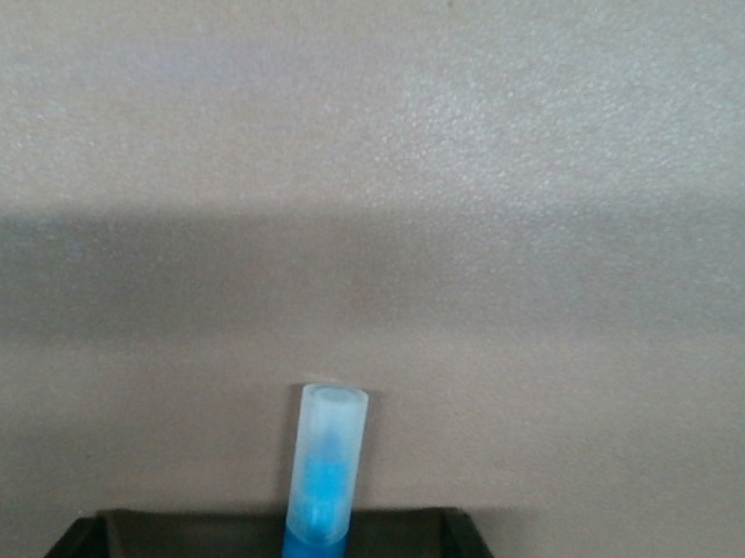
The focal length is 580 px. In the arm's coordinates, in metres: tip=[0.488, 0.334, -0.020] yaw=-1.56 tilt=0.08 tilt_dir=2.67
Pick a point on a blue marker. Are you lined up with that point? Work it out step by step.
Blue marker: pixel (319, 532)
Spot straight below the gripper: (275, 526)
Offset right in the image: about 0.013 m
Offset up in the image: about 0.014 m
Image right, in the arm's axes = (cos(yaw), sin(yaw)) = (cos(-1.56), sin(-1.56)) = (0.011, -1.000)
Image up, in the arm's axes = (-sin(yaw), cos(yaw)) = (1.000, 0.011)
Move = offset right * image right + offset up * image up = 0.013 * (0.011, -1.000) + 0.014 * (1.000, 0.011) = (0.014, -0.013) m
New position = tip + move = (0.488, 0.334) + (0.014, -0.013) = (0.502, 0.321) m
Distance to move = sqrt(0.014^2 + (-0.013)^2) = 0.019 m
Lined up (within 0.02 m)? 0.019 < 0.02, so yes
